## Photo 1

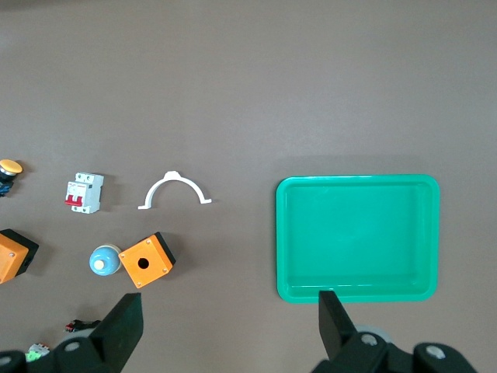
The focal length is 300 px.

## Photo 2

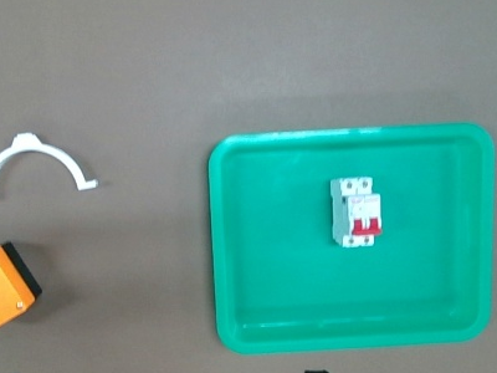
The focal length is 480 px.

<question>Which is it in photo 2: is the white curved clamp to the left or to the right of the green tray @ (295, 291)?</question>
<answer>Left.</answer>
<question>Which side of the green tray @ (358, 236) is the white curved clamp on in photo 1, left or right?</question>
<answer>Left.</answer>
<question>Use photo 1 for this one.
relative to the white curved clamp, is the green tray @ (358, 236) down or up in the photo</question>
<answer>Down.</answer>
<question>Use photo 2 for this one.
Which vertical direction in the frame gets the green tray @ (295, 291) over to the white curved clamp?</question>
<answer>Up.</answer>
